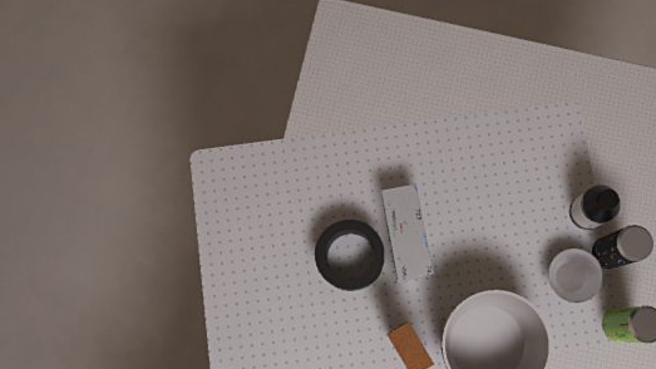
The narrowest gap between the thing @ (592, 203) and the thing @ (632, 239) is 0.018 metres.
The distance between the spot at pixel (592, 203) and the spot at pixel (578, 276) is 0.137 metres.
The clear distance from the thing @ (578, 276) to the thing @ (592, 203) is 0.039 metres.
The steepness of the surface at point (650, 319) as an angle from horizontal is 0 degrees.
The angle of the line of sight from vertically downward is 13 degrees.
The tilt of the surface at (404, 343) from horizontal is 0 degrees.
